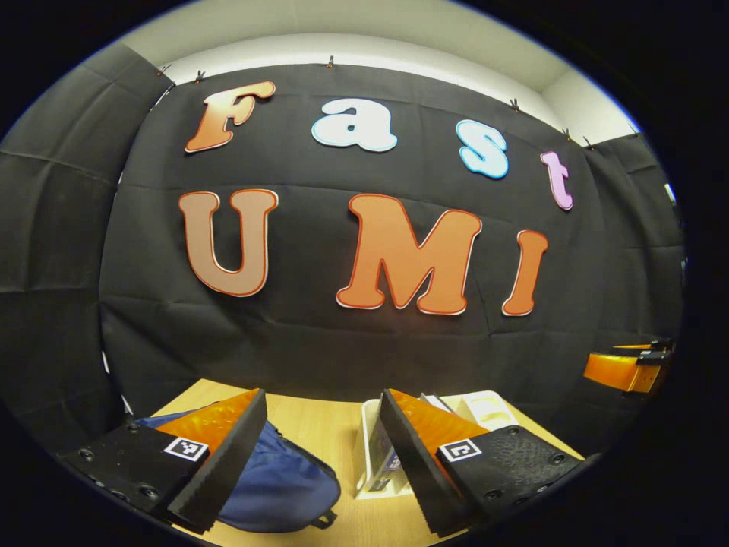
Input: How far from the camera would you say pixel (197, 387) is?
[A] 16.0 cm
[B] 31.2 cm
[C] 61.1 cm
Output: [C] 61.1 cm
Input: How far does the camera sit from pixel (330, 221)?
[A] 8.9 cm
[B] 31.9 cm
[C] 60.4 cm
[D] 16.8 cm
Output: [C] 60.4 cm
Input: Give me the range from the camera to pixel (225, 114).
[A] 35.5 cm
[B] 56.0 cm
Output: [B] 56.0 cm
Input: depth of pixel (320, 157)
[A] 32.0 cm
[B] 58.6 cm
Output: [B] 58.6 cm
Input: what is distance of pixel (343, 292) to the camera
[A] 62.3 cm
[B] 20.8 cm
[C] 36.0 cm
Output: [A] 62.3 cm
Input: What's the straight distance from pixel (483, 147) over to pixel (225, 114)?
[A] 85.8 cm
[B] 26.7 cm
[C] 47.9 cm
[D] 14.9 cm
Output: [A] 85.8 cm
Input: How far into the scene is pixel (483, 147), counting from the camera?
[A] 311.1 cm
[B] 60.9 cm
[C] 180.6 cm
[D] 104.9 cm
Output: [B] 60.9 cm
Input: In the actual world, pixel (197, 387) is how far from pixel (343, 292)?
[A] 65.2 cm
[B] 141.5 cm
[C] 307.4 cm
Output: [A] 65.2 cm
